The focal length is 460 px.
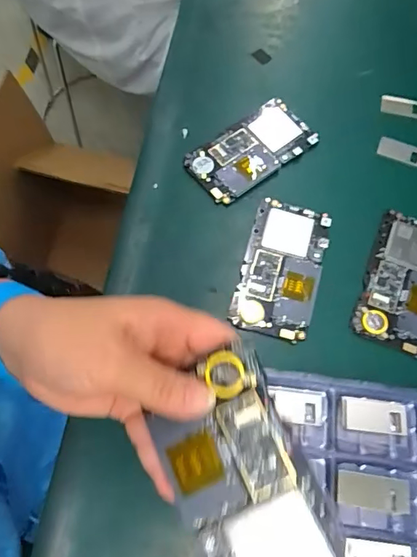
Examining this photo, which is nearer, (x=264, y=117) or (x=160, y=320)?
(x=160, y=320)

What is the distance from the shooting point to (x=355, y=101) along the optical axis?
0.491 meters

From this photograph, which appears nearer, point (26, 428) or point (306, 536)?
point (306, 536)

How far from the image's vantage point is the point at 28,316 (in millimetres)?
232

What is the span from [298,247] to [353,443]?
16.7cm

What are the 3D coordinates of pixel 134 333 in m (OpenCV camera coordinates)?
(-0.037, 0.028, 0.228)

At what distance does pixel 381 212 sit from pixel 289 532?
0.310m

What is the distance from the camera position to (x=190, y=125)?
1.546 feet

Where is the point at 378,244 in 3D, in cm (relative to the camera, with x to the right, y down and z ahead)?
(15.2, -3.1, 41.8)

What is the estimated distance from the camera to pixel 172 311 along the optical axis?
0.777 feet

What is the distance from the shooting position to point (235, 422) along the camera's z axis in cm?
22.8

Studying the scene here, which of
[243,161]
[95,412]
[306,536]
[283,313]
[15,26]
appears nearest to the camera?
[306,536]

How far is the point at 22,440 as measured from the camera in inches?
17.54

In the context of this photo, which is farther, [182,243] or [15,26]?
[15,26]

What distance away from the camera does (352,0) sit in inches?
21.32

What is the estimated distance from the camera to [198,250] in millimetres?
416

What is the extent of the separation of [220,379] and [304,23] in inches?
18.42

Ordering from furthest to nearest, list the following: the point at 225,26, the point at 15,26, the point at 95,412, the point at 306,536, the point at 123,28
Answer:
the point at 15,26, the point at 123,28, the point at 225,26, the point at 95,412, the point at 306,536

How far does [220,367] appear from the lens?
23.4cm

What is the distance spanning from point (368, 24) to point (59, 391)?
1.714 ft

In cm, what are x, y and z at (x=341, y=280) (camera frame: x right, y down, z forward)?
(11.5, 0.2, 40.2)

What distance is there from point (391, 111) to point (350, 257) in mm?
182

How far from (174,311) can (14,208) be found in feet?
2.144
